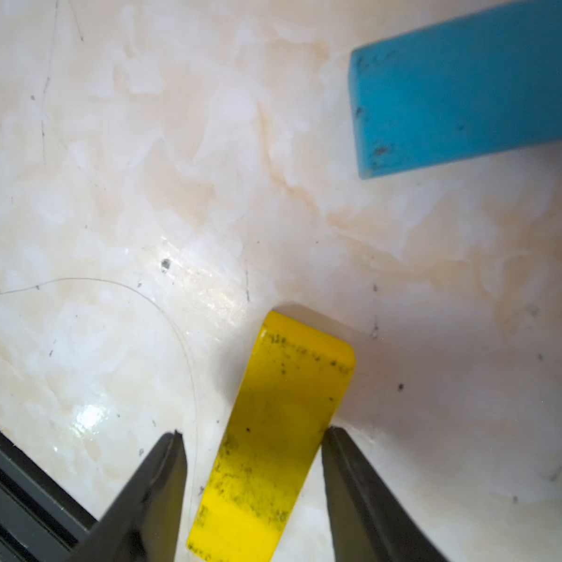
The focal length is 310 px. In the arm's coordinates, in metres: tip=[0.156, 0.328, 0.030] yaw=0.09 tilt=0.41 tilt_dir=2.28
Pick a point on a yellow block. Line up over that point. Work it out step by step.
Yellow block: at (299, 369)
Where the gripper would land: (260, 434)
Gap right in the picture ≈ 0.012 m
Gap up in the picture ≈ 0.022 m
Picture right, in the arm's axes = (cos(yaw), sin(yaw)) = (cos(0.09), sin(0.09)) = (0.996, 0.090)
Picture up, in the arm's axes = (-sin(yaw), cos(yaw)) = (-0.090, 0.996)
Move = gap right × picture right + gap up × picture up = 0.012 × (0.996, 0.090) + 0.022 × (-0.090, 0.996) = (0.010, 0.023) m
New position = tip + move = (0.156, 0.328) + (0.010, 0.023) = (0.166, 0.351) m
Distance to move = √(0.010² + 0.023²) = 0.025 m
Lined up already (within 0.02 m)? 0.025 ≥ 0.02, so no
